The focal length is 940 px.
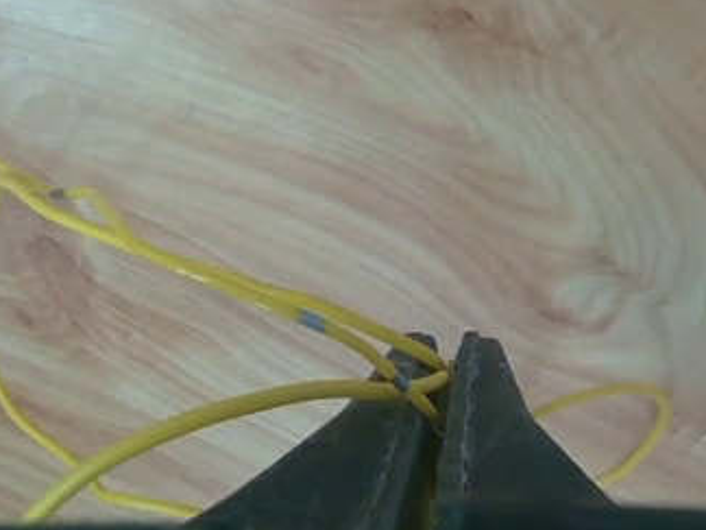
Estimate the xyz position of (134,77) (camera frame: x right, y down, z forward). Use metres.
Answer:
(-0.043, -0.037, 0.193)

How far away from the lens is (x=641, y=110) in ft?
0.56

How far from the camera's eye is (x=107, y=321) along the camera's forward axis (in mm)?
217

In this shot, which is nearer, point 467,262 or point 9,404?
point 467,262

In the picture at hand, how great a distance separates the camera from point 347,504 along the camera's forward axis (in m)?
0.08

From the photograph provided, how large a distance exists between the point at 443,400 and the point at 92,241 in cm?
11.9

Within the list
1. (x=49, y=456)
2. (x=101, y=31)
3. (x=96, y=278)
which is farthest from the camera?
(x=49, y=456)

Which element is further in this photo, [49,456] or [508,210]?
[49,456]

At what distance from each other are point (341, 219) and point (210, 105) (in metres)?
0.03

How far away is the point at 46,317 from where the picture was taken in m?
0.22

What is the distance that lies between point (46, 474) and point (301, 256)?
92mm

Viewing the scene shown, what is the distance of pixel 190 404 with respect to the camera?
22.2 cm

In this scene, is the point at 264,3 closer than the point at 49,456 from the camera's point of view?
Yes

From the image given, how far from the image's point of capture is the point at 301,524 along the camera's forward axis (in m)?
0.08

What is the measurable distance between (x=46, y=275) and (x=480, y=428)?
0.464 feet

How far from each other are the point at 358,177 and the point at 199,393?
0.217 ft

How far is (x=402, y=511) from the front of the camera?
0.270 feet

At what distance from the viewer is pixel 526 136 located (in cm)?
17.9

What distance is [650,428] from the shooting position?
197 mm

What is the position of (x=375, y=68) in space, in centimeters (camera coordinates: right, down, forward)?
(0.5, -3.8, 18.0)

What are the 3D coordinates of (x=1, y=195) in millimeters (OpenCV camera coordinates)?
(-74, -15, 210)

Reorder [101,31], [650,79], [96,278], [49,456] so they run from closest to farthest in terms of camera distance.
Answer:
[650,79]
[101,31]
[96,278]
[49,456]

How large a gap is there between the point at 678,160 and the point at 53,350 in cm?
14.5
